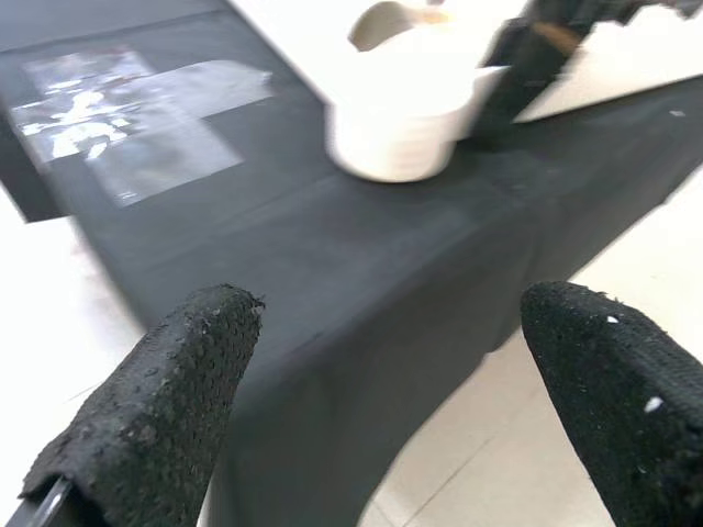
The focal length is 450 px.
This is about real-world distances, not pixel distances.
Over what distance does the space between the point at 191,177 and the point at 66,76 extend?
13.9 centimetres

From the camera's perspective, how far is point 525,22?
0.233 metres

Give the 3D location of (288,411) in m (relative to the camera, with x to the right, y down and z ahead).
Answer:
(-0.027, 0.061, 0.183)

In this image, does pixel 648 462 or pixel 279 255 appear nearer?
pixel 648 462

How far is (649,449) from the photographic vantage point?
0.061m

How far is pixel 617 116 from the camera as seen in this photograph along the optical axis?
1.089 feet

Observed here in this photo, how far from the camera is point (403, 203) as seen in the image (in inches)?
9.66

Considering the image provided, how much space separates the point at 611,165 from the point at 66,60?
1.263ft

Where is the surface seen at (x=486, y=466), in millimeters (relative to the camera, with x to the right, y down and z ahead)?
(241, 370, 810)

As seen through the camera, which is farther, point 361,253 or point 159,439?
point 361,253

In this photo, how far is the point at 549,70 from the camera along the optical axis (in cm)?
24.2

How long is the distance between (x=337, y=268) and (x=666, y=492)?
164 mm

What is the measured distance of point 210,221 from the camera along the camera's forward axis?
0.224 metres

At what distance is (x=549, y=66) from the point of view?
0.789 feet

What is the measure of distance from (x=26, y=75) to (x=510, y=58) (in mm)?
305

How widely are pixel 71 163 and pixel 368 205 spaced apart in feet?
0.535

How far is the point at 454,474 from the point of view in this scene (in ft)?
2.608

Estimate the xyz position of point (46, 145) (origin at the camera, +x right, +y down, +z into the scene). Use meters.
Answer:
(-0.173, -0.067, 0.248)

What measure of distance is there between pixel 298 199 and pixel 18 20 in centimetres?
28.7

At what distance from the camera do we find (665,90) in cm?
36.9

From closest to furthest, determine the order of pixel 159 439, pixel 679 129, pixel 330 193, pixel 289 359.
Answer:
pixel 159 439, pixel 289 359, pixel 330 193, pixel 679 129

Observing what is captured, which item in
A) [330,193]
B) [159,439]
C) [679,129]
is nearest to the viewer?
[159,439]

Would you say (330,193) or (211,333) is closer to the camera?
(211,333)
